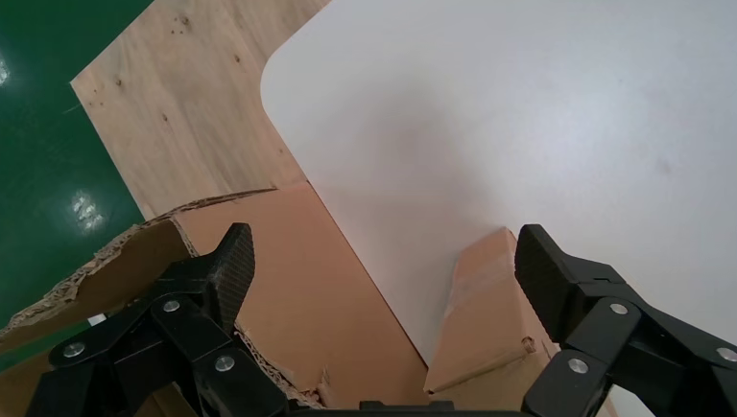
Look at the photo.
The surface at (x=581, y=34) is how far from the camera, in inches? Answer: Looks like 13.3 inches.
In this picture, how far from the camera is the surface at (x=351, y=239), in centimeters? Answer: Around 42.5 centimeters.
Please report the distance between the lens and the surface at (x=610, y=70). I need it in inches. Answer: The camera is 13.3 inches from the surface at (x=610, y=70).
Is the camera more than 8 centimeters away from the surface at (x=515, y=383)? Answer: Yes.
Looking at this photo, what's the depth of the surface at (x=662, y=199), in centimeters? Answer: It's about 35.3 centimeters away.
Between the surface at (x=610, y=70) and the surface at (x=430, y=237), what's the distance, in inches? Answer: I get 8.1 inches.
